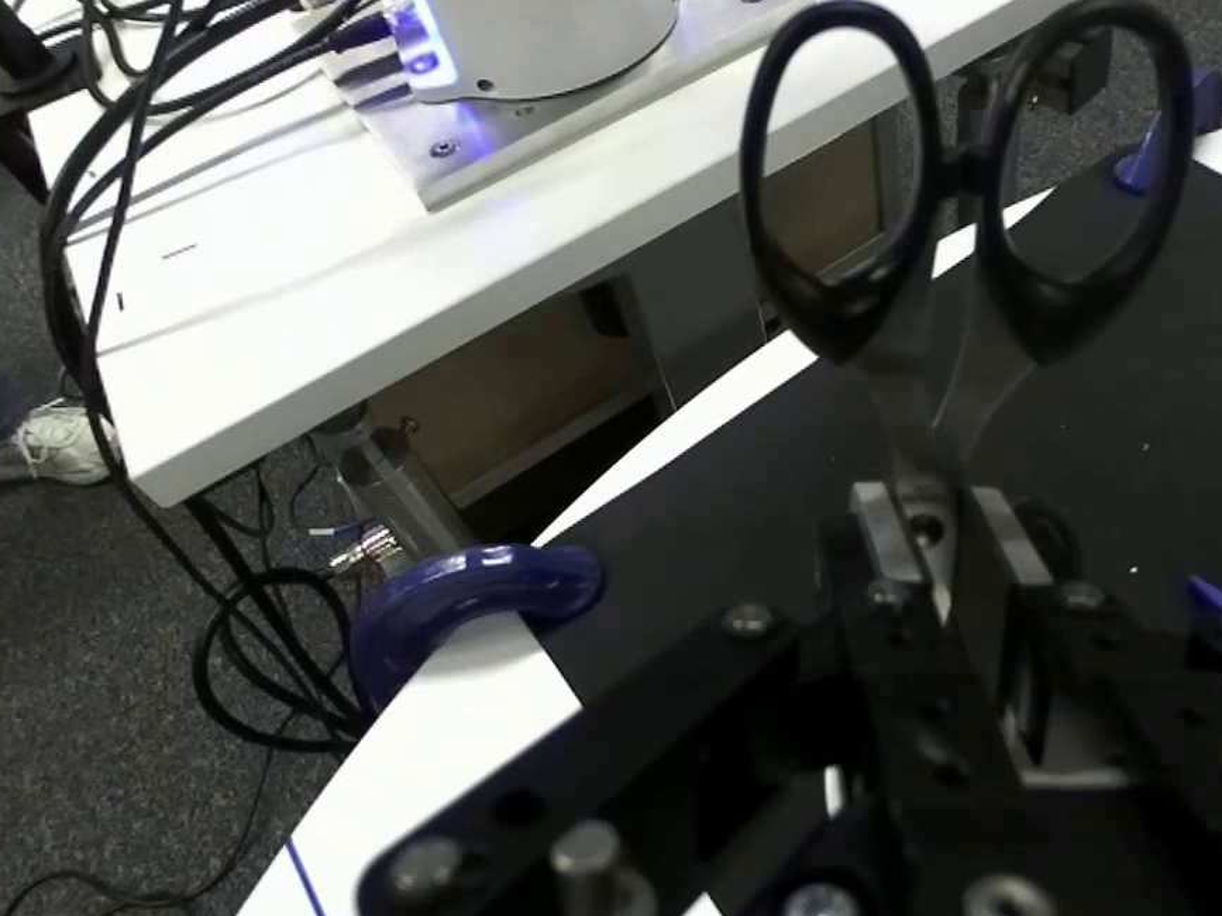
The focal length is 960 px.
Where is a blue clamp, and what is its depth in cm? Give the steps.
Pixel: (477, 582)
Edge pixels: (349, 661), (581, 548)
Size in the image = √((581 - 349)² + (661 - 548)²) = 258 px
Actual size ≈ 9.4 cm
Depth = focal length × actual size / size in the image = 960 × 9.4 / 258 = 35.0 cm
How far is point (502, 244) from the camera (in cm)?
47.4
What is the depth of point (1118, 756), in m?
0.10
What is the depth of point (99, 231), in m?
0.54
